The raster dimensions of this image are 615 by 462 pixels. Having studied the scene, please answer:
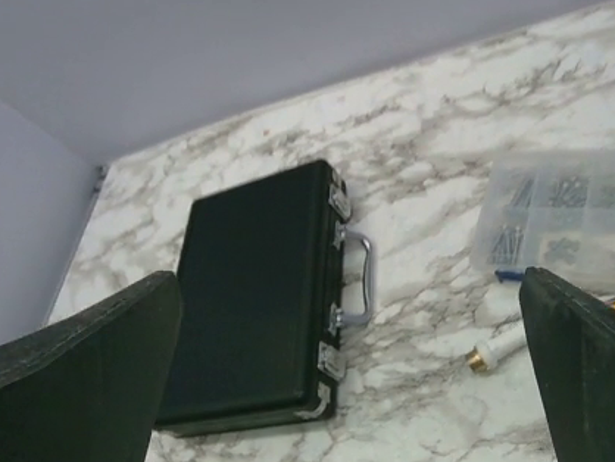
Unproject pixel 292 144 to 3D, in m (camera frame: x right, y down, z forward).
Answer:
(-0.021, -0.125, 0.844)

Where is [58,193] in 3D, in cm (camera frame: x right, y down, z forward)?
(-43.5, -6.7, 106.4)

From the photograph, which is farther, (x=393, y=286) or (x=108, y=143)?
(x=108, y=143)

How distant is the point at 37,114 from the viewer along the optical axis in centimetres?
102.7

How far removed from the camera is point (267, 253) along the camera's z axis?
0.663 meters

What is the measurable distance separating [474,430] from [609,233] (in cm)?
21.2

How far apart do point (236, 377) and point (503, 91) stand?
1.475 ft

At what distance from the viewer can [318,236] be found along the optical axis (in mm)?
641

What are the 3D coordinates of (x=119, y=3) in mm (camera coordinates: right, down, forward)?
(-251, -307, 795)

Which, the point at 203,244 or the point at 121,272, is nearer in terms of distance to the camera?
the point at 203,244

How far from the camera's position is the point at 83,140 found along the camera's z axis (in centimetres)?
107.7

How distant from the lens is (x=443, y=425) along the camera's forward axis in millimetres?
518

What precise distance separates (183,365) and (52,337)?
56.1 centimetres

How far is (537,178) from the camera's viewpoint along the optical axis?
0.554 m

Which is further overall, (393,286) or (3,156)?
(3,156)

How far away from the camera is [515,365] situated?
0.508 meters

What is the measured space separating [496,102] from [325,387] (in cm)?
38.9

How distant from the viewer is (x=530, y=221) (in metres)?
0.531

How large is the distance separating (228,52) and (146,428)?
777 mm

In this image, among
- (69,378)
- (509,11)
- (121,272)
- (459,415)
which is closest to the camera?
(69,378)

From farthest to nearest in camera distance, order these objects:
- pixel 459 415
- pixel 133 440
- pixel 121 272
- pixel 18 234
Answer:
pixel 18 234
pixel 121 272
pixel 459 415
pixel 133 440

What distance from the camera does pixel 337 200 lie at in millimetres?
686

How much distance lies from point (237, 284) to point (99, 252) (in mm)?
393
